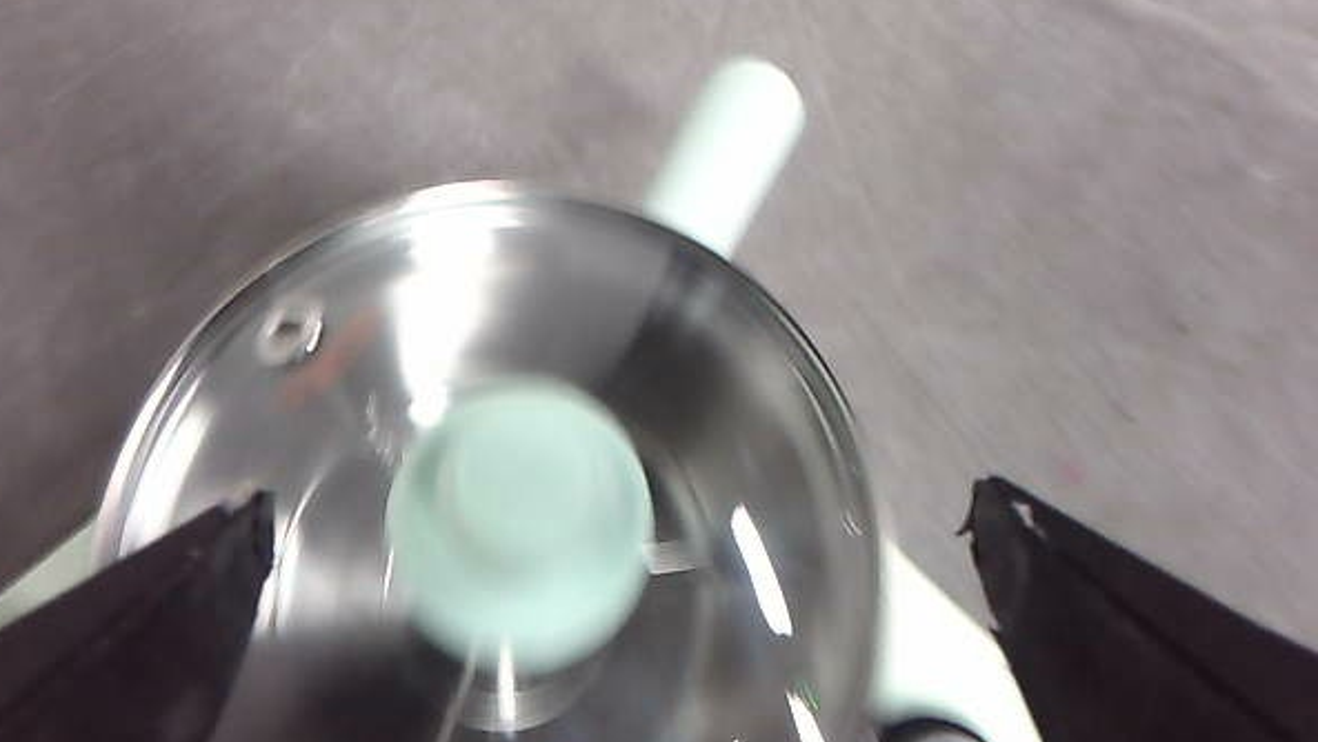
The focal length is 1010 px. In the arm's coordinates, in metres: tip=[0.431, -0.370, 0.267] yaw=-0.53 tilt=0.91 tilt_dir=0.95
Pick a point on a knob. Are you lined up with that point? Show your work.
Knob: pixel (521, 520)
Going straight down, the gripper lands at: (590, 633)
Offset right in the picture ≈ -0.013 m
Offset up in the picture ≈ 0.013 m
Picture right, in the arm's axes = (cos(yaw), sin(yaw)) = (cos(-0.53), sin(-0.53)) = (0.863, -0.506)
Picture up, in the arm's axes = (-sin(yaw), cos(yaw)) = (0.506, 0.863)
Move = offset right × picture right + offset up × picture up = -0.013 × (0.863, -0.506) + 0.013 × (0.506, 0.863) = (-0.005, 0.018) m
New position = tip + move = (0.431, -0.370) + (-0.005, 0.018) = (0.426, -0.352) m
Distance to move = √((-0.005)² + 0.018²) = 0.019 m
Lined up (within 0.02 m)? 0.019 < 0.02, so yes
